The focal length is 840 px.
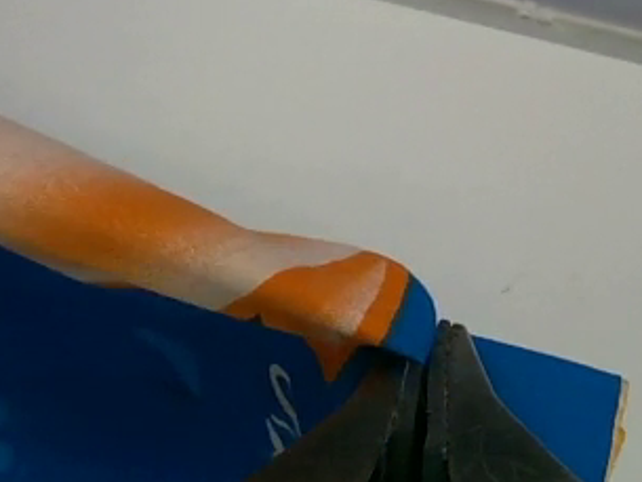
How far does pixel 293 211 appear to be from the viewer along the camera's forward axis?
1.747 feet

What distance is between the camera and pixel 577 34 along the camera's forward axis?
0.582m

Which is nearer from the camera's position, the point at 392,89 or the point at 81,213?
the point at 81,213

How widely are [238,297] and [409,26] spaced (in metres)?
0.499

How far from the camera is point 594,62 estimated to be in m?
0.563

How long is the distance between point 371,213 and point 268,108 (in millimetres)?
110

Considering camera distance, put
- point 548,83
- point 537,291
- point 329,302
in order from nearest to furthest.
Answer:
point 329,302 → point 537,291 → point 548,83

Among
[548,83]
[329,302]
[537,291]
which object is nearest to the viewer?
[329,302]

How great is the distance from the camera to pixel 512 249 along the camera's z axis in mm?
501

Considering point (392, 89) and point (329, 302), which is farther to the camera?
point (392, 89)

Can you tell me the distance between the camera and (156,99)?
588 mm

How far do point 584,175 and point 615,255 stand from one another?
61 millimetres

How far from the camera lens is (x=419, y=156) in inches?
21.36

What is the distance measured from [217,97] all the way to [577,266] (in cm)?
26.7

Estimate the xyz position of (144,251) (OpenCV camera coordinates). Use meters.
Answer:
(-0.026, 0.002, 0.133)

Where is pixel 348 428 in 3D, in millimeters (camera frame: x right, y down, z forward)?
(3, 22, 97)

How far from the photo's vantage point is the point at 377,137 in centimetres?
55.3

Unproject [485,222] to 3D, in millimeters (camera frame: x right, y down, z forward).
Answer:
(103, -12, 513)

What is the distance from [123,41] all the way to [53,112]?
72 mm

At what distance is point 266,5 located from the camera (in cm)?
62.1

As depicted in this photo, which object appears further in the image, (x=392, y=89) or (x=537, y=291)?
(x=392, y=89)

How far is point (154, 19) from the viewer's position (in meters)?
0.624

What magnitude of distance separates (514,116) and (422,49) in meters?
0.086
